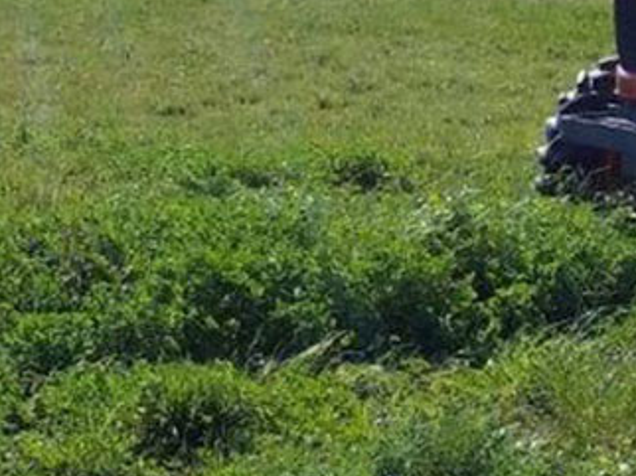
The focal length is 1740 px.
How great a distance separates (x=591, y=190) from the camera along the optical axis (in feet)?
25.2

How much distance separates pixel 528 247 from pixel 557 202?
2.10 ft

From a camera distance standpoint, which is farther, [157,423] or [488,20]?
[488,20]

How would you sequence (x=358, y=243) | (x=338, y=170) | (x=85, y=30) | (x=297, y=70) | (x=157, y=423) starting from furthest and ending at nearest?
(x=85, y=30) → (x=297, y=70) → (x=338, y=170) → (x=358, y=243) → (x=157, y=423)

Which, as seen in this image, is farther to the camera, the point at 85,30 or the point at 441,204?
the point at 85,30

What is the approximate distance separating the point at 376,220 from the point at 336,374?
1269 millimetres

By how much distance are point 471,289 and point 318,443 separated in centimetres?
139

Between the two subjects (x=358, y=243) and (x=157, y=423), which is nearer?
(x=157, y=423)

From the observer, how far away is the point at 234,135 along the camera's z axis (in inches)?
425

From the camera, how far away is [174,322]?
616 cm

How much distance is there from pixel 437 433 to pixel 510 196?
11.6 feet

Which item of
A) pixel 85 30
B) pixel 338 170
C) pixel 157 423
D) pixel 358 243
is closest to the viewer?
pixel 157 423

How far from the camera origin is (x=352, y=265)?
651cm

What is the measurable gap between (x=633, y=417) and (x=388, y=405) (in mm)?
887

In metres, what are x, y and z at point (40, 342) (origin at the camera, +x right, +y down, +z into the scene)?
(-0.96, 0.36, 6.15)

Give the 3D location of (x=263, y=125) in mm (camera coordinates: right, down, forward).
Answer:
(-343, -718, 11184)

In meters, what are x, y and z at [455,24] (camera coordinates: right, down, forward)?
(1.31, -2.05, 16.65)

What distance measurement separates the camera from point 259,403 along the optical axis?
5.59 meters

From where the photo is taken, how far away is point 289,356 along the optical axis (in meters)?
6.21

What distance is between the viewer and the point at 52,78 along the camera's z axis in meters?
13.3

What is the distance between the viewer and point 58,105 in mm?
11983

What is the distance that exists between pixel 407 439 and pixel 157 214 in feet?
7.97

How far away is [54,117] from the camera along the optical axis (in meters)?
11.4
